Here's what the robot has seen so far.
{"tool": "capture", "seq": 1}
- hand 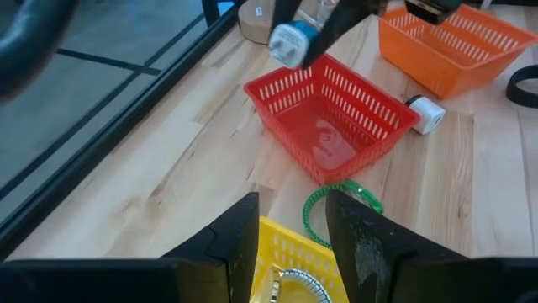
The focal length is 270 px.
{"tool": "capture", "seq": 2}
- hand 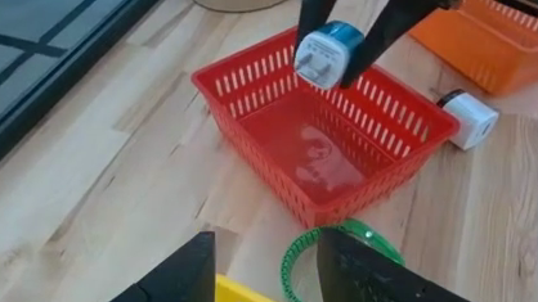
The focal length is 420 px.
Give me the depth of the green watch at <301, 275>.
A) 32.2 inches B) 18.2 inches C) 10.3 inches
C)
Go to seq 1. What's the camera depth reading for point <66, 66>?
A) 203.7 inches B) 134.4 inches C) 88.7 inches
C)
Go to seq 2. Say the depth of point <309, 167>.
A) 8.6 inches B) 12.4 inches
B)
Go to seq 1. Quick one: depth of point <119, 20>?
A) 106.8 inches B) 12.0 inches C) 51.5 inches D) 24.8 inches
A)
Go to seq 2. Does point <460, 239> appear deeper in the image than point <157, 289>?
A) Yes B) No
A)
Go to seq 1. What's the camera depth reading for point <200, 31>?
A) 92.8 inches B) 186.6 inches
A)
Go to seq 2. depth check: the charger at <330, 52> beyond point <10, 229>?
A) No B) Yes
A)
